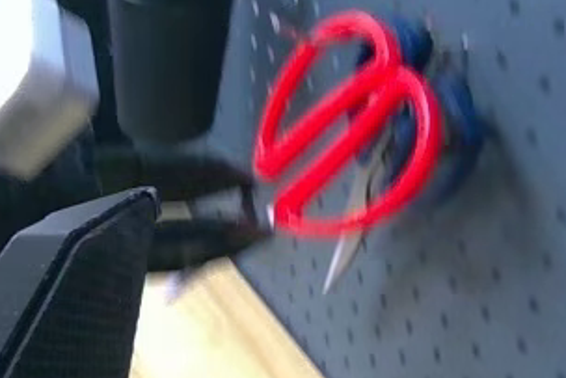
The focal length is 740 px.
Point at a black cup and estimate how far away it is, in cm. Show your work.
Pixel: (172, 23)
Opposite edges: (110, 37), (226, 37)
Size in pixels = 226 - 110 = 116 px
Physical size ≈ 6.5 cm
Depth = focal length * physical size / size in pixels = 740 * 6.5 / 116 = 41.5 cm
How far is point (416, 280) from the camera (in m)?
0.38
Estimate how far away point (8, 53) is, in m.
0.20
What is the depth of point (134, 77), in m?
0.43
